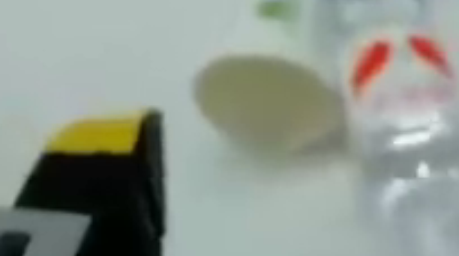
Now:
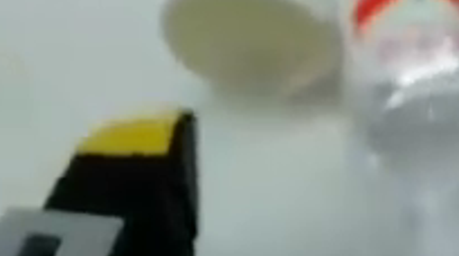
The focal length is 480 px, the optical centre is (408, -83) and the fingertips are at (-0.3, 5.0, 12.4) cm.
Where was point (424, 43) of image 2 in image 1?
[414, 97]
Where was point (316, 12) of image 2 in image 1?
[323, 78]
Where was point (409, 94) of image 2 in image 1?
[402, 140]
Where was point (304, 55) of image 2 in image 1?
[313, 114]
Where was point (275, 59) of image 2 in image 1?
[289, 118]
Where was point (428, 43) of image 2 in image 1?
[417, 97]
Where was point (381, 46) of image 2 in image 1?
[377, 100]
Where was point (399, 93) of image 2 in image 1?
[394, 139]
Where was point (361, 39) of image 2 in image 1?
[359, 98]
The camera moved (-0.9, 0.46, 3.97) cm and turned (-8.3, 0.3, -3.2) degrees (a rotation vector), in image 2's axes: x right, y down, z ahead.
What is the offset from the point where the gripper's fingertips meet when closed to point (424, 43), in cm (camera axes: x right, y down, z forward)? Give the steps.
In image 1: (414, 97)
Lens distortion: too large to triangulate
Depth ~ 16.2 cm
Right of the camera ~ 0.5 cm
Down from the camera ~ 4.4 cm
Offset = (right, down, depth) - fingertips = (0.5, 4.4, 16.2) - (-0.3, 5.0, 12.4) = (0.8, -0.6, 3.8) cm
If I closed now, would that point be between the fingertips? no
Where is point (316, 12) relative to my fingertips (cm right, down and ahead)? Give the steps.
In image 1: (323, 78)
Lens distortion: too large to triangulate
Depth ~ 16.9 cm
Right of the camera = (x - centre x) * depth / focal length = (316 - 408) * 16.9 / 480 = -3.2 cm
Down from the camera = (y - centre y) * depth / focal length = (12 - (-83)) * 16.9 / 480 = 3.3 cm
Offset = (right, down, depth) - fingertips = (-3.2, 3.3, 16.9) - (-0.3, 5.0, 12.4) = (-2.9, -1.7, 4.5) cm
If I closed now, would that point be between the fingertips? no
